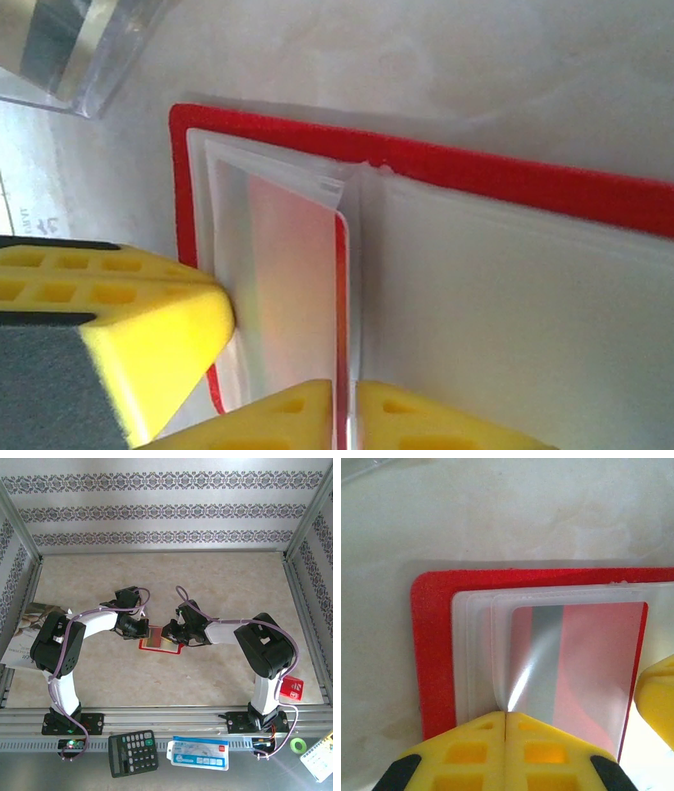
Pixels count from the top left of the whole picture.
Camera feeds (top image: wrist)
**Question:** Relative to the hand, does the credit card near <285, 267> fall on the left or right? Tell me briefly.
**Answer:** Easy: left.

**Question:** Estimate how much forward motion is left before the fingertips draw even with the credit card near <285, 267>. (in centimetres) Round it. Tell me briefly.
**Answer:** Roughly 3 centimeters.

